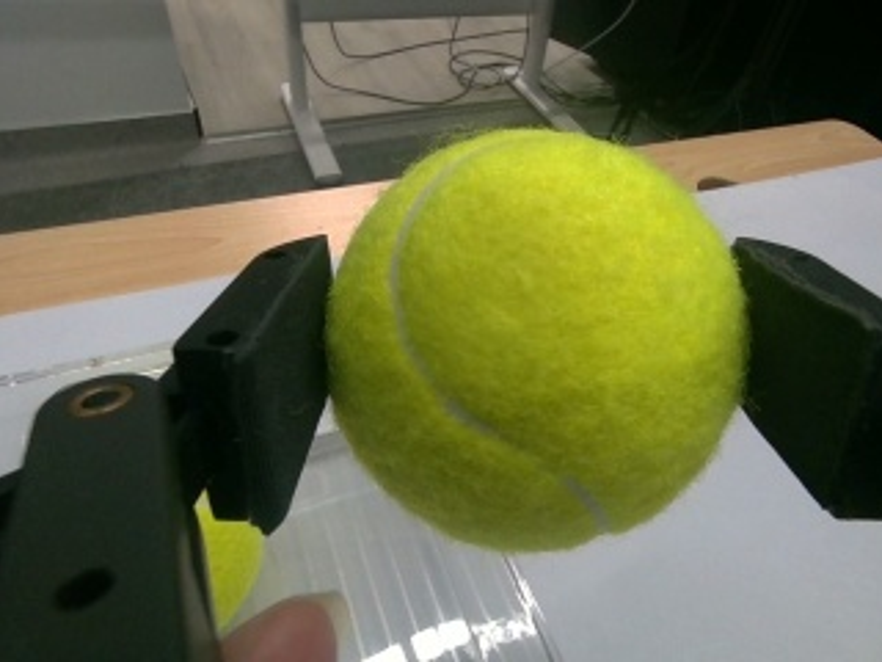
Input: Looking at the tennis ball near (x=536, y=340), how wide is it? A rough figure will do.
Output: About 69 mm.
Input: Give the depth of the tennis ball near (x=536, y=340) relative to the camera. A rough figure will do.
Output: About 84 mm.
